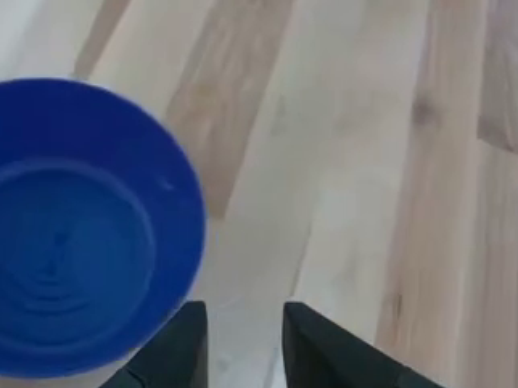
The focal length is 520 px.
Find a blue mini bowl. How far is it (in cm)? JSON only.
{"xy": [37, 211], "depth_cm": 23.2}
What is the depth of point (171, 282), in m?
0.212
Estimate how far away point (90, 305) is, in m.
0.221
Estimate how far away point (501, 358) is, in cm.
25.4
